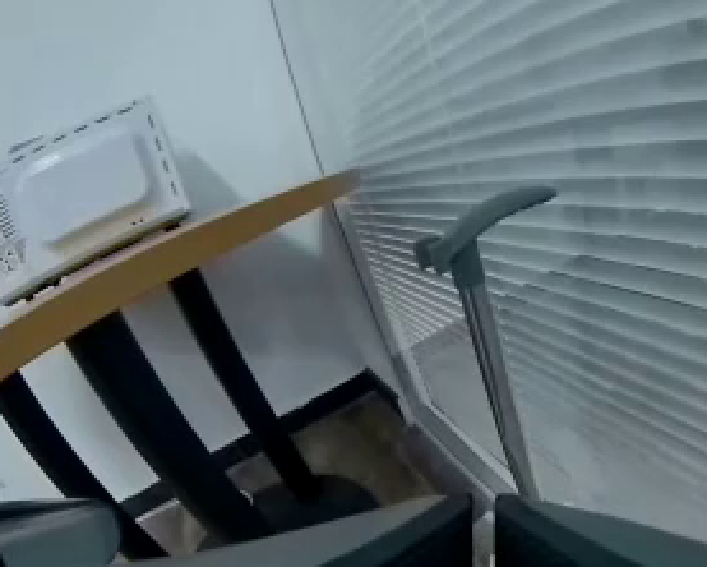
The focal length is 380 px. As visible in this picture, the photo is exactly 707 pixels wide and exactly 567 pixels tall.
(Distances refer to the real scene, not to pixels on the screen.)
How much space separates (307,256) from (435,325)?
609 millimetres

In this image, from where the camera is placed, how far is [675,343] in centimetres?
21.4

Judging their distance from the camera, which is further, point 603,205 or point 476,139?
point 476,139

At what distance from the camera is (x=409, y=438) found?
1.04 metres

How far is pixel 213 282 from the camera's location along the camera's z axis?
1.12 m

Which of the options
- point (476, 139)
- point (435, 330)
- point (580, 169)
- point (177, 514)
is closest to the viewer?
point (580, 169)

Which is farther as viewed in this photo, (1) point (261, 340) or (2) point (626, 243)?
(1) point (261, 340)

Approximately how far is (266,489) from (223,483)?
630 mm

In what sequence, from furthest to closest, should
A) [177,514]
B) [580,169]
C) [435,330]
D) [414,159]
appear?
[177,514], [435,330], [414,159], [580,169]

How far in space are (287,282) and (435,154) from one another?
31.83 inches

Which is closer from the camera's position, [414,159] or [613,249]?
[613,249]

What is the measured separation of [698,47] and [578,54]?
9.0 centimetres

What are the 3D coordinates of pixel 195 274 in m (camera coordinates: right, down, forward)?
(-0.329, -0.020, 0.835)

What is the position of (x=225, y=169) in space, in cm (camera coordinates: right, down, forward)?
(-32.6, -28.1, 100.2)

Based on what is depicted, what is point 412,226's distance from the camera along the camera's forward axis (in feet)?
1.93

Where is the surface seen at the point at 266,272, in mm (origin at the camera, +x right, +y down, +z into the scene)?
(-250, -34, 1165)

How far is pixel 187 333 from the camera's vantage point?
1045 millimetres

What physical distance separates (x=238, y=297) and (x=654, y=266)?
3.549 ft

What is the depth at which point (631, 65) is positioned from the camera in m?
0.18

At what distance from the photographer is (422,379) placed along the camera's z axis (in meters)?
0.88

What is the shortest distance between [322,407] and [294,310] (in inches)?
13.53

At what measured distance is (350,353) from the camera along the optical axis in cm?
129.3

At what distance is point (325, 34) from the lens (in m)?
0.62
